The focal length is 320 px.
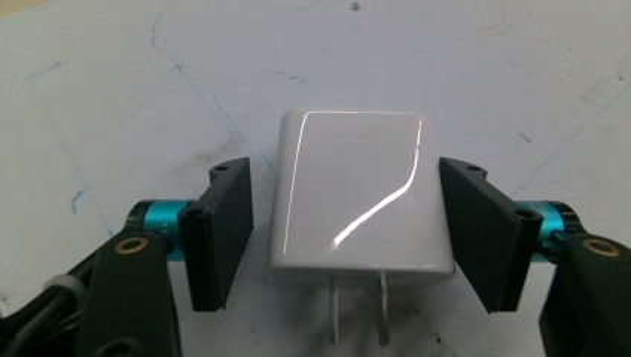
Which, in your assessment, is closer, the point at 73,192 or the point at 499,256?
the point at 499,256

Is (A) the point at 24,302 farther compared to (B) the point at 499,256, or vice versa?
(A) the point at 24,302

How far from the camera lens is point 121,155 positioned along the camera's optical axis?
121 millimetres

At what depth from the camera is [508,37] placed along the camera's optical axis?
0.513 feet

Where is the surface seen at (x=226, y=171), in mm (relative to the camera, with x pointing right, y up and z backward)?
(-25, 2, -89)

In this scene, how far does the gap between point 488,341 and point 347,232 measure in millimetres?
61

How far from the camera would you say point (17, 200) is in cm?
11.1

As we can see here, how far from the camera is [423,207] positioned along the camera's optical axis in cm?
7.8

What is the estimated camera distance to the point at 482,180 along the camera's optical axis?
7.8 cm

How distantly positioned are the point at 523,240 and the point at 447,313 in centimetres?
4.6

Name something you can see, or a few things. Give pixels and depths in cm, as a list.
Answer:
- glossy white square plug-in charger (360, 197): 7.7 cm

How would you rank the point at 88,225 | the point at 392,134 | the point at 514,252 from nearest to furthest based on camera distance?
the point at 514,252 < the point at 392,134 < the point at 88,225

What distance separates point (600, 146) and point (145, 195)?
0.176m

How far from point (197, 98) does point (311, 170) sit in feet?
0.259

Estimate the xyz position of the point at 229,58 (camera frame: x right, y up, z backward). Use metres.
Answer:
(-0.039, 0.054, -0.145)

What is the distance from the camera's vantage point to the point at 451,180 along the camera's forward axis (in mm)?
82

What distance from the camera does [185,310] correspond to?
9.7 cm

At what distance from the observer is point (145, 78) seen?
5.46 inches
